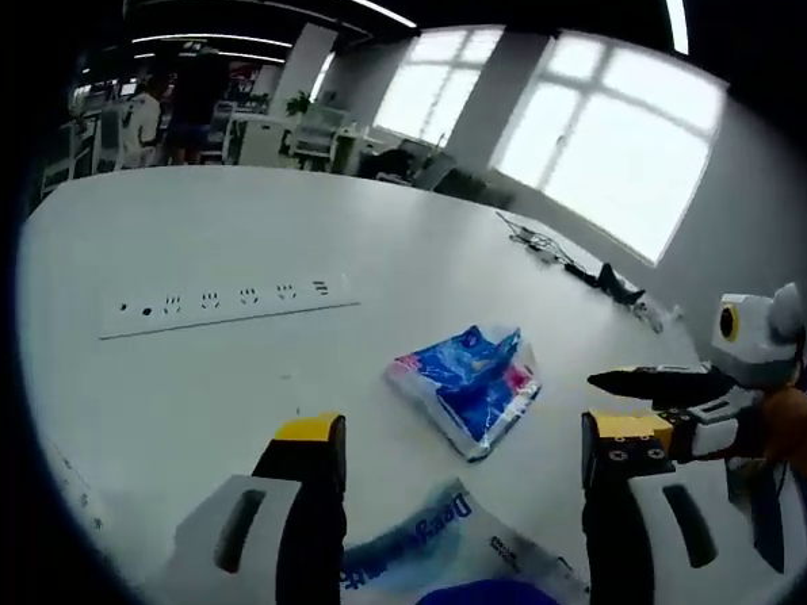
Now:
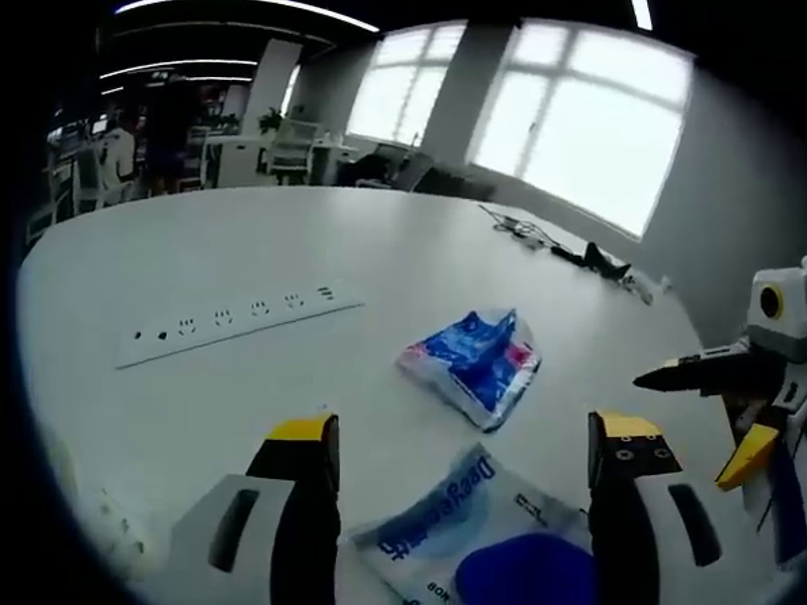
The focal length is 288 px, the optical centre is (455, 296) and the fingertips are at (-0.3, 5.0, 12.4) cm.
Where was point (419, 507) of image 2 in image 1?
[383, 540]
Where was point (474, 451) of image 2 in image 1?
[452, 487]
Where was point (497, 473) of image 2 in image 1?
[473, 511]
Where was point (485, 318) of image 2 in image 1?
[486, 335]
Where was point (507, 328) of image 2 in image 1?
[509, 348]
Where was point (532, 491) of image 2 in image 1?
[509, 536]
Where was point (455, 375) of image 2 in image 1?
[443, 398]
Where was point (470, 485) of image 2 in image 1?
[442, 522]
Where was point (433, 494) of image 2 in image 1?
[401, 528]
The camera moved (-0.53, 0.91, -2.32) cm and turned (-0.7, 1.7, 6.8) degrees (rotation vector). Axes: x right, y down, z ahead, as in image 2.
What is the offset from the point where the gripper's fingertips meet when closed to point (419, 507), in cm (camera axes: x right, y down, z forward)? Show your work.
In image 1: (383, 540)
Lens distortion: too large to triangulate
Depth ≈ 12.2 cm
Right of the camera ≈ -2.0 cm
Down from the camera ≈ 11.2 cm
From the fingertips = (right, down, depth) − fingertips = (-2.0, 11.2, 12.2) − (-0.3, 5.0, 12.4) = (-1.7, 6.2, -0.2) cm
Between the fingers? no
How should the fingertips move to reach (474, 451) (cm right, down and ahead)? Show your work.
In image 1: (452, 487)
Lens distortion: too large to triangulate
Depth ≈ 16.1 cm
Right of the camera ≈ 1.2 cm
Down from the camera ≈ 9.7 cm
From the fingertips = (right, down, depth) − fingertips = (1.2, 9.7, 16.1) − (-0.3, 5.0, 12.4) = (1.5, 4.7, 3.7) cm
Between the fingers? no
